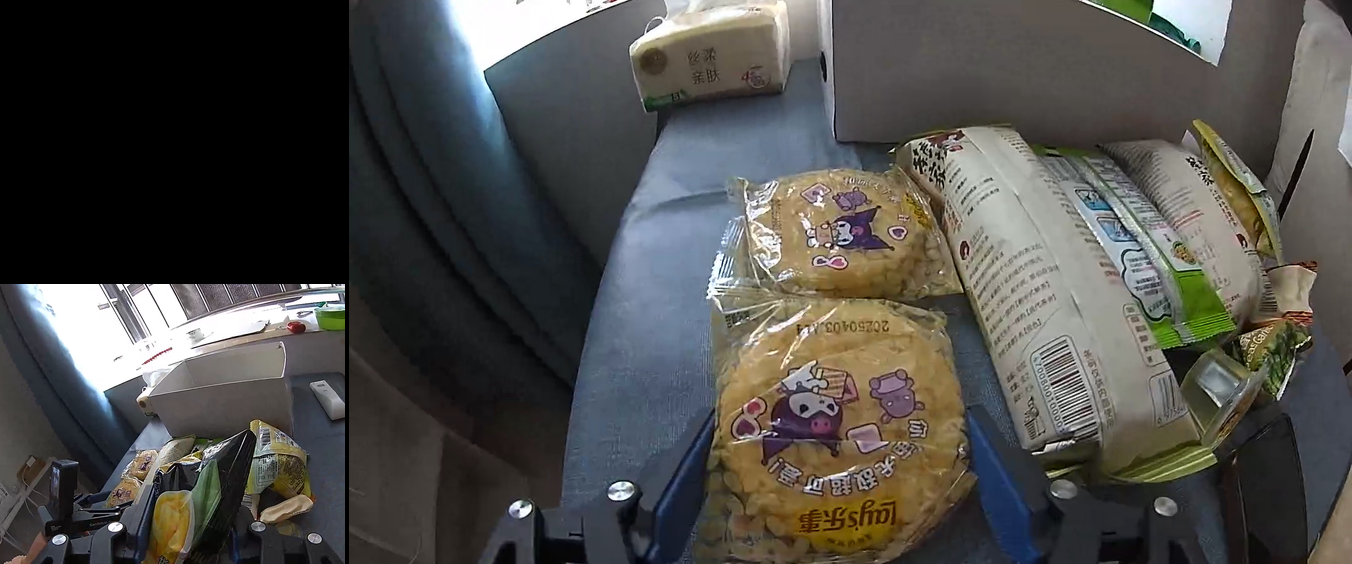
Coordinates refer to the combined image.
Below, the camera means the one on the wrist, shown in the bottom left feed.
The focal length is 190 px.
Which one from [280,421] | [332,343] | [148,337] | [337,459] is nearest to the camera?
[337,459]

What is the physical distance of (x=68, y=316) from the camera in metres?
0.696

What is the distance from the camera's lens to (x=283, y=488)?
0.641 feet

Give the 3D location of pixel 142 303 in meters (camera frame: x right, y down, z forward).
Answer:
(-0.180, -0.691, 0.947)

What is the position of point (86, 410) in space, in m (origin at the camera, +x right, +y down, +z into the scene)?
(-0.341, -0.059, 0.715)

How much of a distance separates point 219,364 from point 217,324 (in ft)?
1.663

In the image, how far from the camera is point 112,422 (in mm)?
783

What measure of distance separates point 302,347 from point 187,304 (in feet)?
2.200

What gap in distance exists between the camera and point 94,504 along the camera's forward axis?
36.6 centimetres

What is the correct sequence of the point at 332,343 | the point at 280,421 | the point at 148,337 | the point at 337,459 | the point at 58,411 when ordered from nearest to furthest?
the point at 337,459 < the point at 280,421 < the point at 332,343 < the point at 58,411 < the point at 148,337

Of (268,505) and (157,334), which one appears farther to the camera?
(157,334)

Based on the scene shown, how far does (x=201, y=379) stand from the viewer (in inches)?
21.68

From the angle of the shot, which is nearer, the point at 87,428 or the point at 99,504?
the point at 99,504

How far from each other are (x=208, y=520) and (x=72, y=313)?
0.992 m

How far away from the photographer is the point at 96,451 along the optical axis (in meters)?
0.832

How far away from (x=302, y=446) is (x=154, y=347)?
1.136 meters

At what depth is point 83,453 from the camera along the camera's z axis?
85.5 centimetres

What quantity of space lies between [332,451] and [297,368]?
301 millimetres

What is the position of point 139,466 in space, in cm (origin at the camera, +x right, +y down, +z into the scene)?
(-7.1, 9.1, 40.2)

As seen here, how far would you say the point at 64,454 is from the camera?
3.211ft

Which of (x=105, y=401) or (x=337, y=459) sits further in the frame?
(x=105, y=401)

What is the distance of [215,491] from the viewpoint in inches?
3.26

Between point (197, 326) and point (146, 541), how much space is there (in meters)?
1.010
